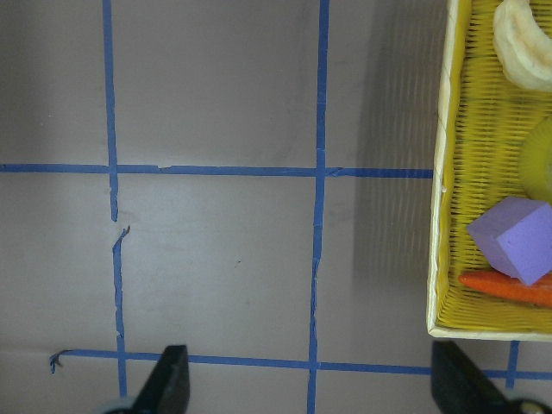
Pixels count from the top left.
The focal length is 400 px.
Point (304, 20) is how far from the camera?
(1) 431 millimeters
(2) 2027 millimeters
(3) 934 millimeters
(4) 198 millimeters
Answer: (1)
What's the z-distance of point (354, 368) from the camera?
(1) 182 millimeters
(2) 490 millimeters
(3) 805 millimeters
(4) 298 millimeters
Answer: (2)
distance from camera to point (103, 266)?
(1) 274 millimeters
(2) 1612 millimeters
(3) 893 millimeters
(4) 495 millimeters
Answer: (4)
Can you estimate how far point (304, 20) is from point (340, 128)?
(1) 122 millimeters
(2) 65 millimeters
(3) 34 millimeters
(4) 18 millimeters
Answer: (1)
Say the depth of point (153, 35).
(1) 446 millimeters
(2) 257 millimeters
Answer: (1)
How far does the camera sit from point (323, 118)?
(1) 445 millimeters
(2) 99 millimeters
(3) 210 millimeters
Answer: (1)
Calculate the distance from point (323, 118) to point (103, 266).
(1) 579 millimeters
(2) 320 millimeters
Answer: (2)
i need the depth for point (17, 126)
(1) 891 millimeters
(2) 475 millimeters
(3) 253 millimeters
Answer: (2)
